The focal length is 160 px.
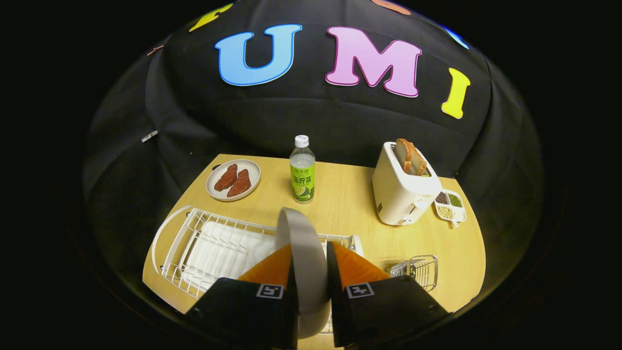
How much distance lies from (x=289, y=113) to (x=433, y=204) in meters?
0.619

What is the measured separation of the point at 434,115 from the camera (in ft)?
1.508

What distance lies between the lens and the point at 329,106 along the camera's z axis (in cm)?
47.4

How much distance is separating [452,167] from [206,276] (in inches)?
45.96

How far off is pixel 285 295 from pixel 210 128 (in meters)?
0.695

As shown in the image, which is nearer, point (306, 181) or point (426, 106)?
point (306, 181)

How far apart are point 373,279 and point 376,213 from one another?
0.371 meters

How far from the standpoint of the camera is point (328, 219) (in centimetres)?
39.7

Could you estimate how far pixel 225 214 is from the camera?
380mm

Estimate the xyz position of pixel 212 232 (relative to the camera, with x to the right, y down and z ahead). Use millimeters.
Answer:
(-260, 146, 321)

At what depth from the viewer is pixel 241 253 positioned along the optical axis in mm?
294

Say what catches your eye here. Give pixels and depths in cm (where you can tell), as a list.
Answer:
- clear bottle (302,169)
- round dish (233,179): 45.5 cm
- white wire dish rack (214,248)
- grey plate (303,253)
- small wire basket (417,271)
- white toaster (401,195): 30.4 cm

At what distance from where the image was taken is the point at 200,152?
59.7cm

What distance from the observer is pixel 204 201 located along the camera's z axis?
1.335 feet

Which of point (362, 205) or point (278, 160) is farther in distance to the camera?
point (278, 160)

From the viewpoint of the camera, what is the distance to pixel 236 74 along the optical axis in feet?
1.188

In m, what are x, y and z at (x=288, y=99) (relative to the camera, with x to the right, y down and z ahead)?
(-0.089, -0.307, 0.454)

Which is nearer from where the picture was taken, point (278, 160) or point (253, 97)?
point (253, 97)
